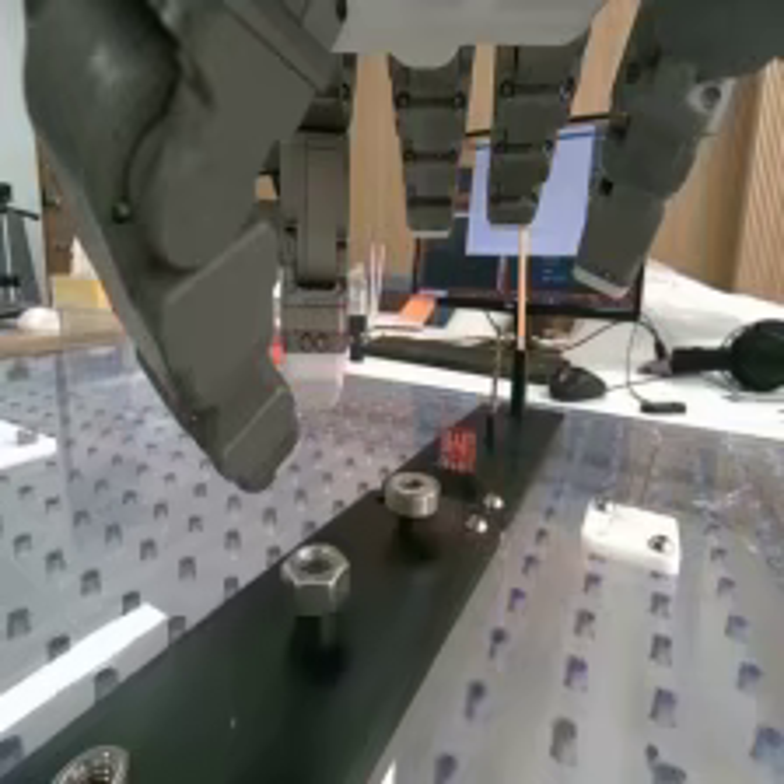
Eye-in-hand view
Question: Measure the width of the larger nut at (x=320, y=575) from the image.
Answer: 0.7 in

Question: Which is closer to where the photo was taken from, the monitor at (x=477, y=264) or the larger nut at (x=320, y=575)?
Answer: The larger nut

